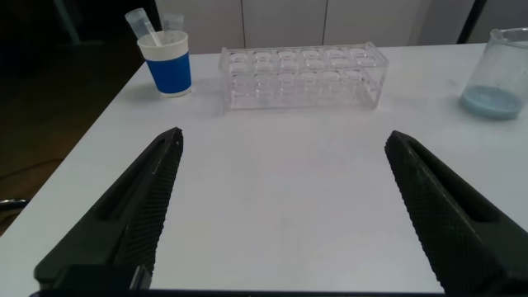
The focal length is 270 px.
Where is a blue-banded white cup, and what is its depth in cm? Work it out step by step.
Location: (166, 57)
Edge pixels: (162, 31), (167, 95)
Size in the image = √((167 − 162)² + (95 − 31)²) = 64 px
True size ≈ 10.5 cm
Distance from the camera = focal length × true size / size in the image = 270 × 10.5 / 64 = 44.3 cm
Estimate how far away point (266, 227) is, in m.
0.261
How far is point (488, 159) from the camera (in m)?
0.317
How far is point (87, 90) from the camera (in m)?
2.170
